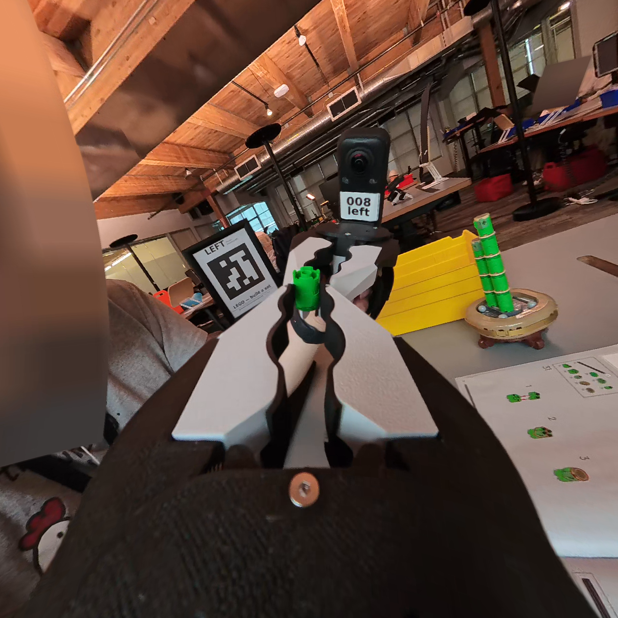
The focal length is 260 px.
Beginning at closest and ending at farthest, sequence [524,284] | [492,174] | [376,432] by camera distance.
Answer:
[376,432] → [524,284] → [492,174]

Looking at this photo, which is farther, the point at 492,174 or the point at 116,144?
the point at 492,174

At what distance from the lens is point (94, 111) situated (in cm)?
279.6

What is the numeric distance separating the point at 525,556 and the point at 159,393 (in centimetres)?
8.7

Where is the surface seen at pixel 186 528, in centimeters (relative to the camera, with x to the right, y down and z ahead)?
(-2.1, 3.8, 4.5)

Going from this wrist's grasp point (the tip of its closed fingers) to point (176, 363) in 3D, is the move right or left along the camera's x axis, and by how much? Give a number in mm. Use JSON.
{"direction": "left", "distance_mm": 198}

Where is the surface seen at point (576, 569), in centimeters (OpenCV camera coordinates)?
(17.6, 17.1, 17.0)

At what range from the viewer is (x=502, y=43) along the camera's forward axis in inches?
85.61

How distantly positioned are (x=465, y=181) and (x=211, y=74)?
8.393 ft

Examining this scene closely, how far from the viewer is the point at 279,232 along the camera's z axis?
12.850 feet

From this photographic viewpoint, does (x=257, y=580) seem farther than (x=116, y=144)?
No

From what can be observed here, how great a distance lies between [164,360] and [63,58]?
3887 mm

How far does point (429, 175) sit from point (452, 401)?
8.416ft

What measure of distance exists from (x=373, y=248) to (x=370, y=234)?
30 mm

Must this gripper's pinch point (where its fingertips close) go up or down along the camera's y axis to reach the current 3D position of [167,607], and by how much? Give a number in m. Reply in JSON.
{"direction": "down", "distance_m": 0.056}

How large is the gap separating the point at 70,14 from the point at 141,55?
1.989ft

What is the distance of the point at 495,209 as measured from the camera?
132.43 inches

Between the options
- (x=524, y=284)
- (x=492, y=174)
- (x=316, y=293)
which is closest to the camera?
(x=316, y=293)

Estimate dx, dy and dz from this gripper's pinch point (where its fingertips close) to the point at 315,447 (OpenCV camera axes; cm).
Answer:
(1.1, 20.7, 21.0)

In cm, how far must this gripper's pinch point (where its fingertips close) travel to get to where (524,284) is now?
51.4

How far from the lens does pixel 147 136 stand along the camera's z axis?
2.907 meters

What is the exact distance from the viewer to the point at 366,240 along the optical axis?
23.2 cm

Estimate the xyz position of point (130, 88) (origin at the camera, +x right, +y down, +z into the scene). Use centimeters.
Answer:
(-183.9, -227.5, 267.7)

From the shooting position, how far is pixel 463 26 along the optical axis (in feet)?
15.437

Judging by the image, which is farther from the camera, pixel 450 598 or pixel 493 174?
pixel 493 174

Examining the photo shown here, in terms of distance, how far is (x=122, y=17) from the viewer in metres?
2.387

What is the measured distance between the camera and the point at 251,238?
92.8 cm
